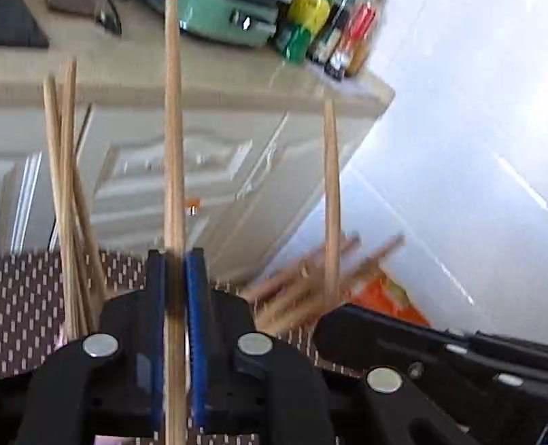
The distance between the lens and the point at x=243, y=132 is 0.715 m.
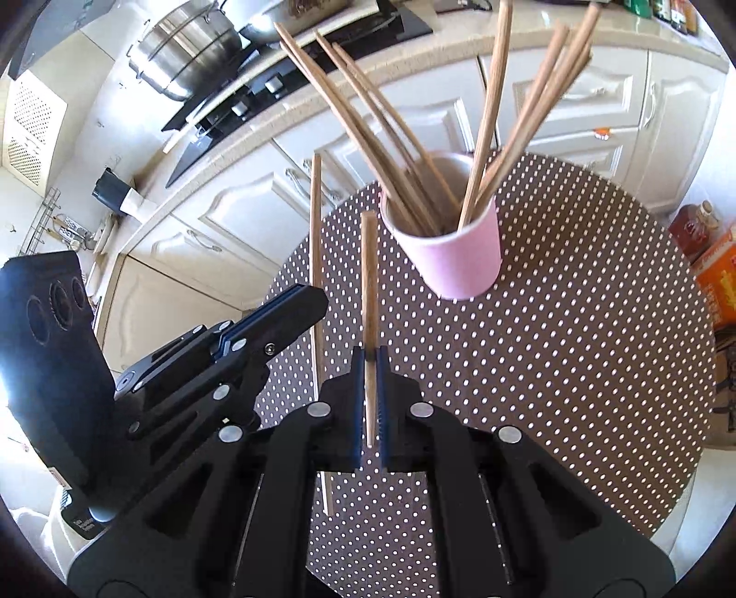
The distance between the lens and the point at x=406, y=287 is 0.297 m.
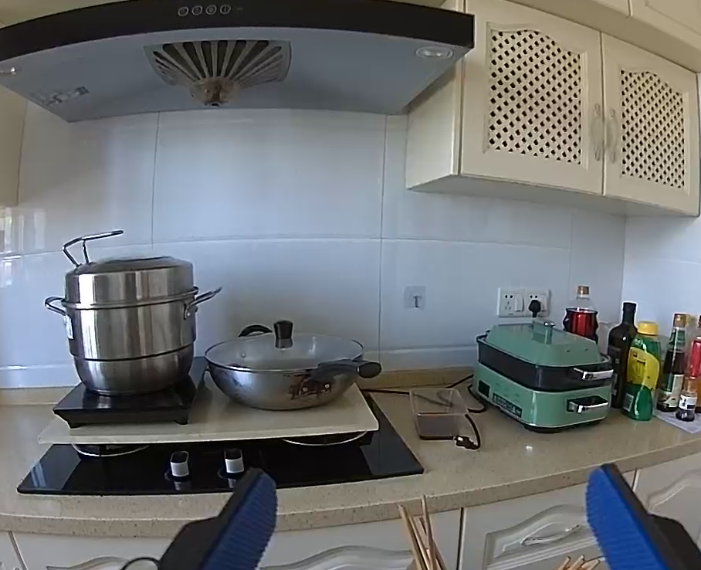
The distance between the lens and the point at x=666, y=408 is 0.967 m.
